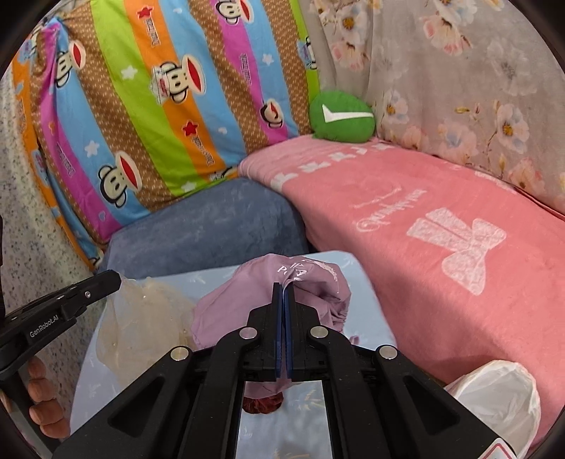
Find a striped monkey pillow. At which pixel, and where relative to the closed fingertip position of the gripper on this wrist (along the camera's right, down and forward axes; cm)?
(159, 106), offset (-47.1, -53.1, 48.5)

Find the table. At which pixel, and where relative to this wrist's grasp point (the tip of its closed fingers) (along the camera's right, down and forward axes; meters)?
(368,317), offset (0.144, 0.101, 0.209)

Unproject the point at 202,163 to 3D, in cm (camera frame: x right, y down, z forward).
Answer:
(-35.0, -31.7, 85.3)

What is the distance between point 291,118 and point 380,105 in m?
0.461

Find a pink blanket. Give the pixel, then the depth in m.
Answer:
(441, 229), 0.406 m

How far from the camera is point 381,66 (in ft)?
2.294

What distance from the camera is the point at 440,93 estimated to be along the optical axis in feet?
1.818

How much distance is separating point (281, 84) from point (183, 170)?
0.604 m

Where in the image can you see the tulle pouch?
(141, 325)

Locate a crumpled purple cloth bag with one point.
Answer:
(229, 310)

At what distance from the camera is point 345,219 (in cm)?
50.5

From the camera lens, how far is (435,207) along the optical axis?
0.474m

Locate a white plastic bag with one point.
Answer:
(494,399)

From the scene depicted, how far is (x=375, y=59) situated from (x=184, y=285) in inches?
45.96

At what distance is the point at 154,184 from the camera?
77.2 cm

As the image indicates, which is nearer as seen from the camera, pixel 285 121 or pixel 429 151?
pixel 429 151

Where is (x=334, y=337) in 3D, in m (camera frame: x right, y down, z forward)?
(0.018, 0.036, 0.073)

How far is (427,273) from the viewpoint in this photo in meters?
0.332

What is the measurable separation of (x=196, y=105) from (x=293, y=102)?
1.612ft

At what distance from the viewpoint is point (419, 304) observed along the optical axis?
34.6cm

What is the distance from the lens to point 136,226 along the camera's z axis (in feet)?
2.517

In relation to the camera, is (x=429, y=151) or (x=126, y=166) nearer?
(x=126, y=166)

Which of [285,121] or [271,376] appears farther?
[285,121]
